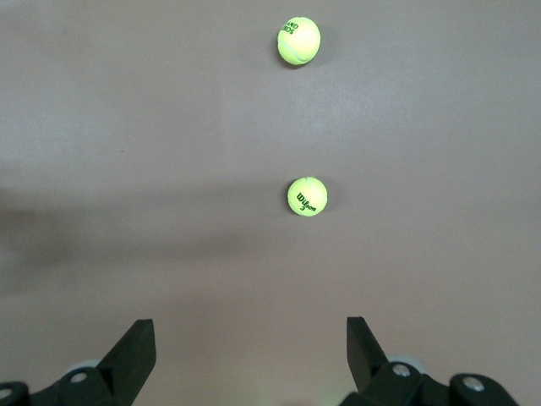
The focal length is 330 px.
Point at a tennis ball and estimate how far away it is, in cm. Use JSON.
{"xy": [299, 38], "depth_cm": 49.3}
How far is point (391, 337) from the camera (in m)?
0.661
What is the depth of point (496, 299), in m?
0.641
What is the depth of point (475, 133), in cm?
57.7
